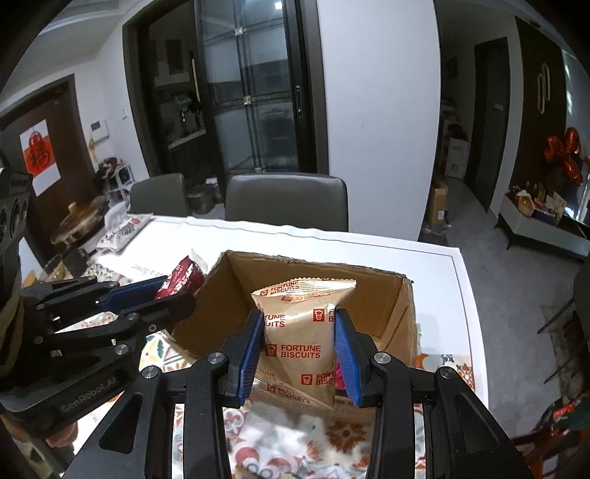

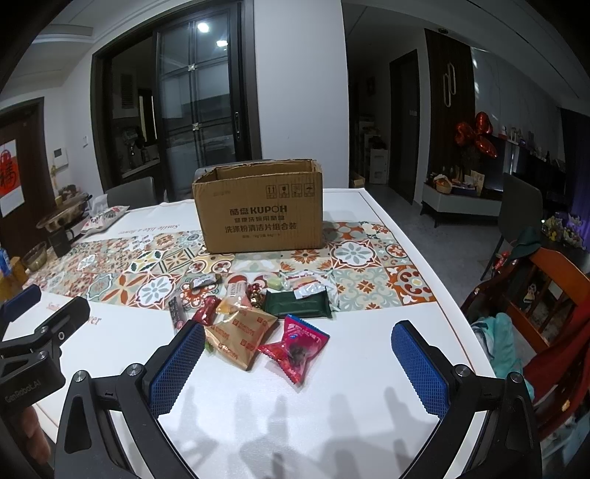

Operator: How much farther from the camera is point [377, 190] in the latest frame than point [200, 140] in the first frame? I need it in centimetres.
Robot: 110.1 cm
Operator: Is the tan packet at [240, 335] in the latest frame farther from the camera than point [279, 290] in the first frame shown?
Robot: Yep
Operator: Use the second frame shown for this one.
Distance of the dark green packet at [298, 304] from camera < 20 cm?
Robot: Nope
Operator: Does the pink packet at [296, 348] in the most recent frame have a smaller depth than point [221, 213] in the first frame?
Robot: Yep
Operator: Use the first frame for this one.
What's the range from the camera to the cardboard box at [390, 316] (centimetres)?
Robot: Approximately 27.7 cm
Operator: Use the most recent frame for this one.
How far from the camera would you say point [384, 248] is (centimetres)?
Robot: Approximately 42.9 cm
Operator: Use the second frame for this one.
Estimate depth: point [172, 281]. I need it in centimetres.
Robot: Approximately 37.0 cm
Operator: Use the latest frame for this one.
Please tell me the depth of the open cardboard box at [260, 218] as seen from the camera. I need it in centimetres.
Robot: Approximately 39.7 cm
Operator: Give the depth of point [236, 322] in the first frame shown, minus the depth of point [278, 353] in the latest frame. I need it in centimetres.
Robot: 11.0 cm
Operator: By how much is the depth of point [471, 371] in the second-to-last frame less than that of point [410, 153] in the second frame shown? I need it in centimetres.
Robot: 231.6 cm
